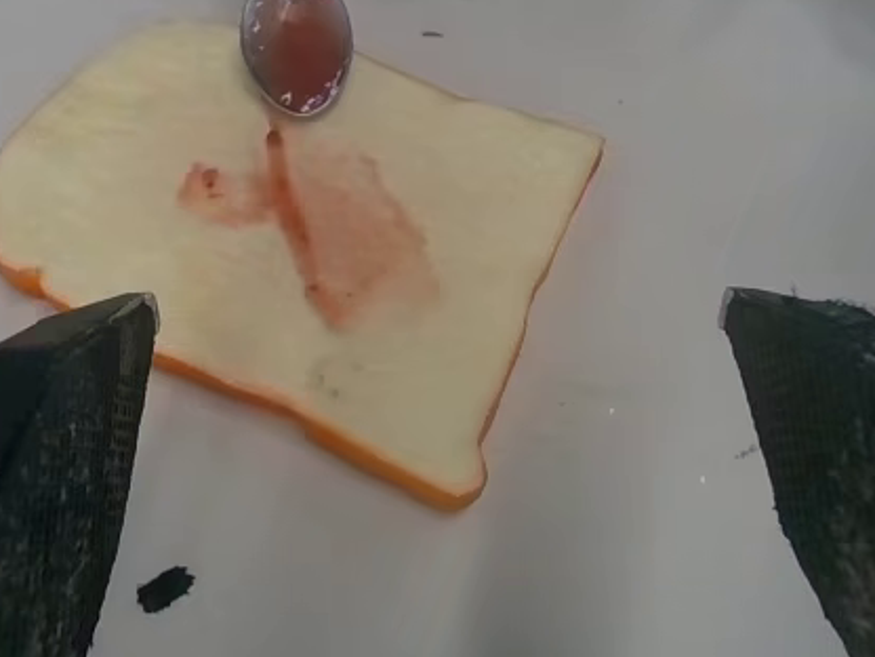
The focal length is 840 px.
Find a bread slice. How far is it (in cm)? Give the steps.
Pixel: (346, 262)
Edges: (9, 141), (524, 324)
Size in the image = √((524 - 9)² + (324 - 141)²) = 547 px
Actual size ≈ 13.6 cm
Distance from the camera = focal length · actual size / size in the image = 840 · 13.6 / 547 = 20.9 cm
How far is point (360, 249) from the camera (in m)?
0.196
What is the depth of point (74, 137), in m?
0.213
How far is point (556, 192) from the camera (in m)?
0.208
